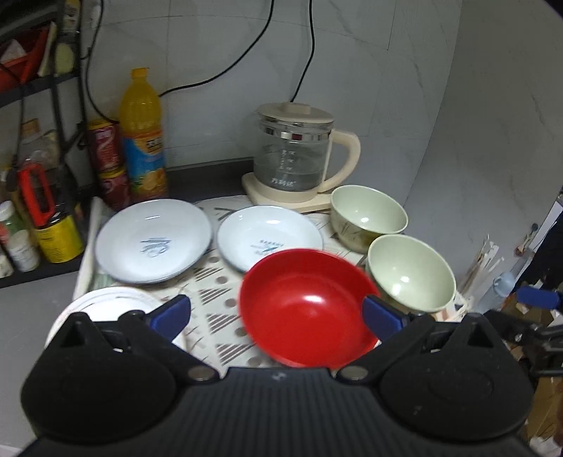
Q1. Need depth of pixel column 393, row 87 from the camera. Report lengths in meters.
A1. 0.658 meters.

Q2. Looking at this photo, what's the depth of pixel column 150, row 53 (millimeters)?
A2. 375 millimeters.

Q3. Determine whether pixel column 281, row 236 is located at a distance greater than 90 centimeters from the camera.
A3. No.

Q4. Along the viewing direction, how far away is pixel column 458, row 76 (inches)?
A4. 26.6 inches.

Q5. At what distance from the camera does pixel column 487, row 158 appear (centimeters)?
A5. 68.0 centimeters.

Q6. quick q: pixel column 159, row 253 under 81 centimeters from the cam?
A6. Yes.

